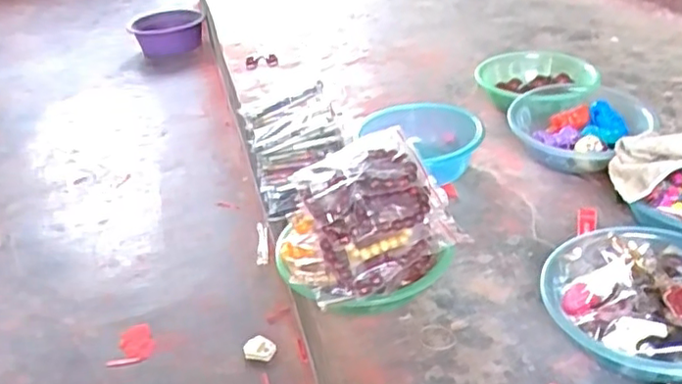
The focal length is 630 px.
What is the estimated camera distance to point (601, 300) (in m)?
0.712

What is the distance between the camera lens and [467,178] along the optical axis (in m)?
1.071

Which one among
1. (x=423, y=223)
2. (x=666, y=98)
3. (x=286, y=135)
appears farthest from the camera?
(x=666, y=98)

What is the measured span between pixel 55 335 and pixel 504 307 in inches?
31.39

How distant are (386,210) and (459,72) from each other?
0.732 m

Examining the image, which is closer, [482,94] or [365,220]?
[365,220]

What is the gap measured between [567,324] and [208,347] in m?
0.595

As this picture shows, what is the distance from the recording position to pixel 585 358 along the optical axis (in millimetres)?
735

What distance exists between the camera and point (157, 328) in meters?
1.126

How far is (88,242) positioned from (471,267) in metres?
0.878

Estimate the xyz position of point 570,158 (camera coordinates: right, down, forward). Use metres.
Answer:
(0.374, -0.055, 1.025)

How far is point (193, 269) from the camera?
4.073 ft

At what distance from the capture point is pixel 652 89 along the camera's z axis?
4.258 feet

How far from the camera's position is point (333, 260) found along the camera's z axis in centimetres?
77.4

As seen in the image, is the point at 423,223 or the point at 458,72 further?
the point at 458,72

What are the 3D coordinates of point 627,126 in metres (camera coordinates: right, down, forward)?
(0.479, -0.109, 1.054)

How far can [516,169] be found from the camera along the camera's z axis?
43.97 inches

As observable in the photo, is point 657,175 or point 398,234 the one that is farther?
point 657,175

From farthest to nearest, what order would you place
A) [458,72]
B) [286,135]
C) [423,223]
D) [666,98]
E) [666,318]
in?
[458,72] → [666,98] → [286,135] → [423,223] → [666,318]

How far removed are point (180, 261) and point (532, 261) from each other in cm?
72.6

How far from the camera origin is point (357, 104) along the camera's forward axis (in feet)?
4.421

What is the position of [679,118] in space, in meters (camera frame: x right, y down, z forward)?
(0.631, -0.138, 1.175)

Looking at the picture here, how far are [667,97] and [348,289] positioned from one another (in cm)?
87.8
